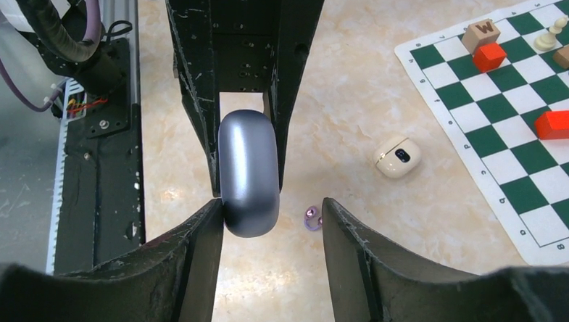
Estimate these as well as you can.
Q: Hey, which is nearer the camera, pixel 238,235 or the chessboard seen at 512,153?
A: pixel 238,235
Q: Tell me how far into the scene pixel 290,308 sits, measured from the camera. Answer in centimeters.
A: about 34.0 cm
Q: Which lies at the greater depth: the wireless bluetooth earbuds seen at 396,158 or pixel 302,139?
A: pixel 302,139
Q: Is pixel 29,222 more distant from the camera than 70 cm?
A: no
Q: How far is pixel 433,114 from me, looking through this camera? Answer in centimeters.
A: about 41.2 cm
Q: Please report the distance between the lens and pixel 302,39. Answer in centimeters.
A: about 15.9 cm
